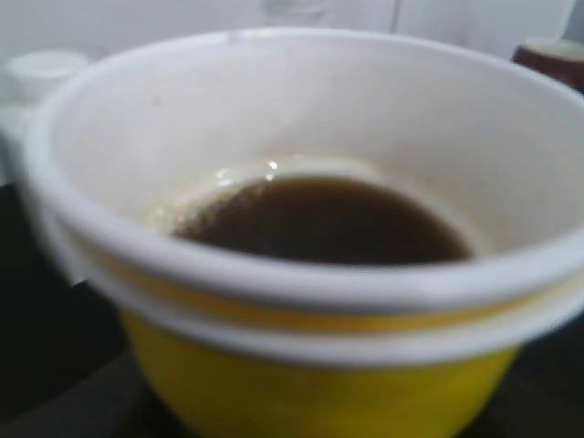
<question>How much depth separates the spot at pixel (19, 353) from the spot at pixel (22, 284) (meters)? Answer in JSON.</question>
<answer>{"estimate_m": 0.040}</answer>
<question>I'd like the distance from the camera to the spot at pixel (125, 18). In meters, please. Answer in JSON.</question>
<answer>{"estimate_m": 0.322}</answer>
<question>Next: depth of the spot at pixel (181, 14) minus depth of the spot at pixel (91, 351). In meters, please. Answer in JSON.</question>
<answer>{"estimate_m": 0.112}</answer>
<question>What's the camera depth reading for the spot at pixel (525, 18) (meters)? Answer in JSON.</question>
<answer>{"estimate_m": 0.535}</answer>
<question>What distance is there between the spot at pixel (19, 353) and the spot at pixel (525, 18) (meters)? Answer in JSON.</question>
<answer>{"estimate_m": 0.592}</answer>
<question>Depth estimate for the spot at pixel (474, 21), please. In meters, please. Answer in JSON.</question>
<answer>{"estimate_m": 0.490}</answer>
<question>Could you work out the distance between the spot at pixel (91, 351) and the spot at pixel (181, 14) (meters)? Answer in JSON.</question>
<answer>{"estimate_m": 0.246}</answer>
